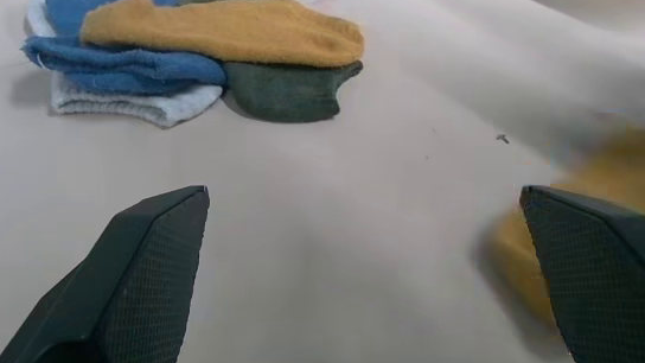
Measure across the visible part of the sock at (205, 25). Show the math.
Real span ≈ 16.5 cm
Edges: (85, 18), (361, 36)
Span in the image = sqrt((361 - 85)^2 + (36 - 18)^2) = 277 px
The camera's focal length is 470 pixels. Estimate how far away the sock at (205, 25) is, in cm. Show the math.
Distance from the camera = focal length * real span / span in the image = 470 * 16.5 / 277 = 28.0 cm
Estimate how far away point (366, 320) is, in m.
0.161
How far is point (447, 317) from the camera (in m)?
0.164
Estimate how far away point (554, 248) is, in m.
0.091
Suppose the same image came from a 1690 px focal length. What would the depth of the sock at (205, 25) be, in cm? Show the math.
Distance from the camera = focal length * real span / span in the image = 1690 * 16.5 / 277 = 100.7 cm
